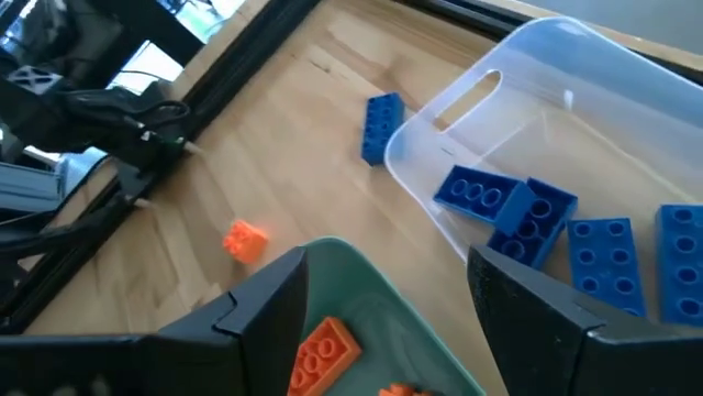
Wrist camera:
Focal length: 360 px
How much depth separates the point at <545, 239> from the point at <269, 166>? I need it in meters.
Roughly 0.189 meters.
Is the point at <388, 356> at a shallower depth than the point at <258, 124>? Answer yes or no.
Yes.
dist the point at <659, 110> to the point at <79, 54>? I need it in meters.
Roughly 0.945 meters.
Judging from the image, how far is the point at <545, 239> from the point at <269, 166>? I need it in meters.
Roughly 0.295 meters.
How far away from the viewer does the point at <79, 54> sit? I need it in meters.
Roughly 0.724 meters.
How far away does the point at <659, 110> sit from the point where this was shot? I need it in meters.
Roughly 0.240 meters.
